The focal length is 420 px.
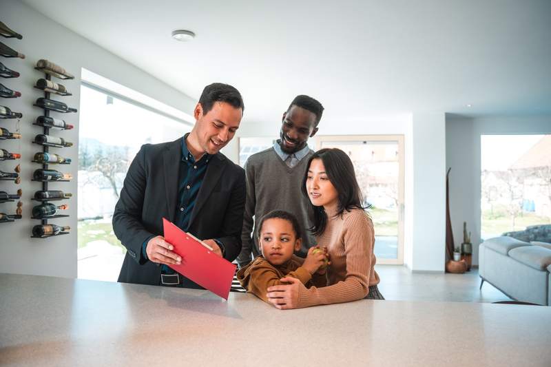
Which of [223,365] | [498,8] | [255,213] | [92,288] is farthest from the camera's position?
[498,8]

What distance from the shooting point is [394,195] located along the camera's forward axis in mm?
8016

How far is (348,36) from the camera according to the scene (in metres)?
3.59

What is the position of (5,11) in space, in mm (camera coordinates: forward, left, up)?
(2896, 1866, 1189)

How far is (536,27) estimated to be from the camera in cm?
334

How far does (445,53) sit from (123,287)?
3676 mm

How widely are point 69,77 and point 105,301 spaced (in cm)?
273

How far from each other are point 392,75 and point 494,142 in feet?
13.0

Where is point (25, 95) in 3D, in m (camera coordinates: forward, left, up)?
(3.11, 1.86, 0.65)

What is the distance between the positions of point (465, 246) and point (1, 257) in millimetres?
6776

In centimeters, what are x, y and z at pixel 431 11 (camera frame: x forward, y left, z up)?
(304, -113, 125)

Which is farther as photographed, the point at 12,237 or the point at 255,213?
the point at 12,237

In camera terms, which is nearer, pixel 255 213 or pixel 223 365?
pixel 223 365

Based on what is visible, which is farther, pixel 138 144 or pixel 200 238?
pixel 138 144

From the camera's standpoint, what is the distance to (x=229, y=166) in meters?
1.74

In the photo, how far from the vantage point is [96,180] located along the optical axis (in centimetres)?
469

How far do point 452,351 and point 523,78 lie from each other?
486cm

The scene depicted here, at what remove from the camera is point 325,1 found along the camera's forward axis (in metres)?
2.90

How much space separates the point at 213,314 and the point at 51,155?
2.63 metres

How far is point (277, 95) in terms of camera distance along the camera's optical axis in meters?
5.89

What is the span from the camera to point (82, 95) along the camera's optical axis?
430 cm

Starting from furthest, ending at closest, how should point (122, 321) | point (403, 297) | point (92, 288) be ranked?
point (403, 297), point (92, 288), point (122, 321)

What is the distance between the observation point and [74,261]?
362 centimetres
